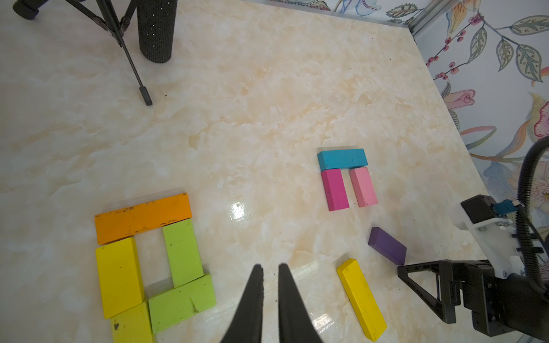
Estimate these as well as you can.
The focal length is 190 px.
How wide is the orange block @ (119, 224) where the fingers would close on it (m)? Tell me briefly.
The breadth of the orange block @ (119, 224) is about 0.027 m.
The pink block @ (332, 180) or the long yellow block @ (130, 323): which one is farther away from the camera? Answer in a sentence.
Depth comparison of the pink block @ (332, 180) and the long yellow block @ (130, 323): the farther is the pink block.
